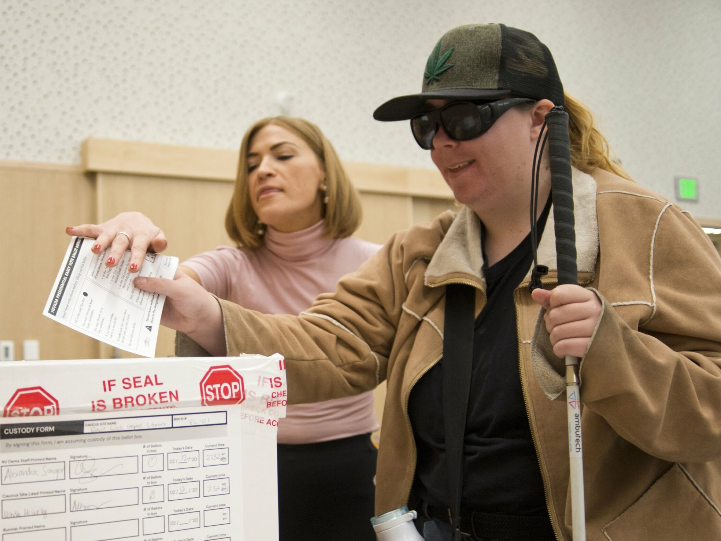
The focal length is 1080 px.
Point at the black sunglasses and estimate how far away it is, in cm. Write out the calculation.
Position in the image: (460, 119)
Endpoints: (412, 132), (534, 100)
Apparent span = sqrt((534 - 412)**2 + (132 - 100)**2) = 126 px
Physical span ~ 17.4 cm
Distance from the camera = focal length * physical span / apparent span = 1080 * 17.4 / 126 = 149.1 cm
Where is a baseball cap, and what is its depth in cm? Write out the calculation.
Position in the image: (482, 69)
Endpoints: (373, 112), (551, 55)
Apparent span = sqrt((551 - 373)**2 + (112 - 55)**2) = 187 px
Physical span ~ 26.1 cm
Distance from the camera = focal length * physical span / apparent span = 1080 * 26.1 / 187 = 150.7 cm
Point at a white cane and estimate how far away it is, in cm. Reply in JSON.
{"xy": [571, 363], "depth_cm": 125.6}
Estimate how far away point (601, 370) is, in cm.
124.1
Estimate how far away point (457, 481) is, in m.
1.463
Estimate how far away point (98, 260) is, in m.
1.334
